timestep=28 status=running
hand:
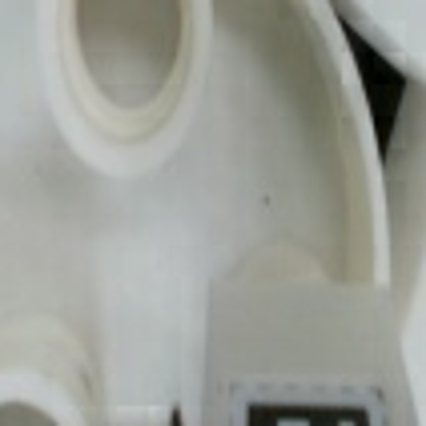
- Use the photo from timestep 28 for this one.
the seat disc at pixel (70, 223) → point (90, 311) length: 1.3 centimeters.
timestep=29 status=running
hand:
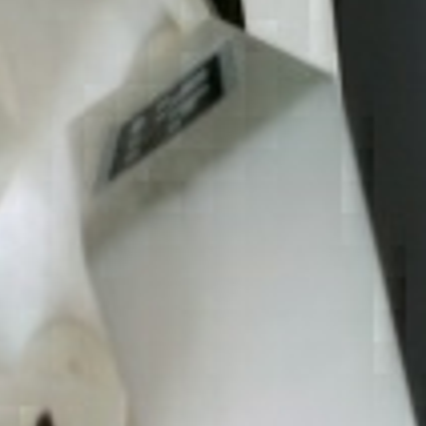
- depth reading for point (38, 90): 17.3 centimeters.
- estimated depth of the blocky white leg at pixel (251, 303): 8.5 centimeters.
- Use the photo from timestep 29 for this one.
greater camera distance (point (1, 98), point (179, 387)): Point (1, 98).
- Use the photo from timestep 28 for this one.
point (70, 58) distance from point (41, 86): 0.9 centimeters.
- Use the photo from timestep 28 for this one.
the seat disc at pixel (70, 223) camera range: 15.3 centimeters.
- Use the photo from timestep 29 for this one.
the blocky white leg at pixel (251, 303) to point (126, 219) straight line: 1.8 centimeters.
